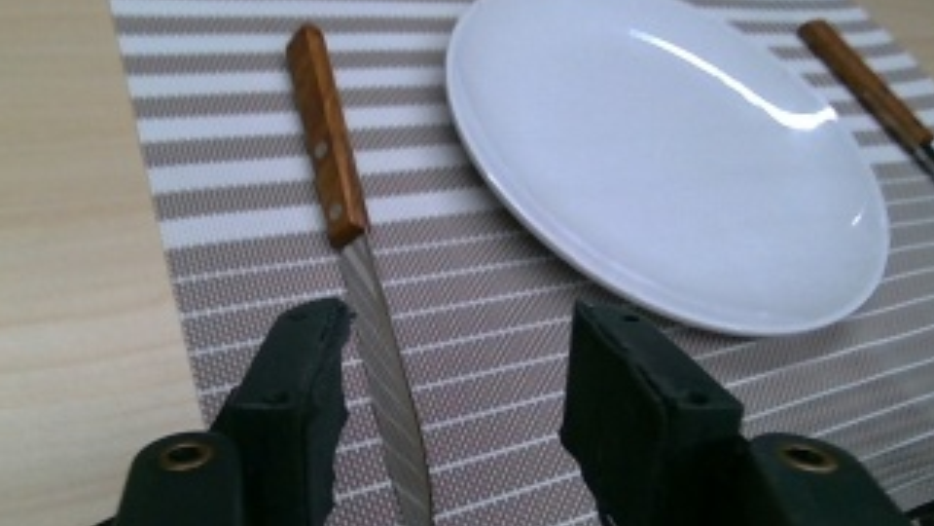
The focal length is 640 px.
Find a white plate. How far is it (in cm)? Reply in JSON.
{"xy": [666, 153], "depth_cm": 27.7}
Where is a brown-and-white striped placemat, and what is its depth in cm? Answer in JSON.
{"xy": [897, 384], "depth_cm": 24.7}
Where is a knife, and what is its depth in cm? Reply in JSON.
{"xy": [331, 153], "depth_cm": 22.1}
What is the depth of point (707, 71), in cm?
31.2
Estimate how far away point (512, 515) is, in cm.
18.2
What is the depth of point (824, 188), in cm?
28.3
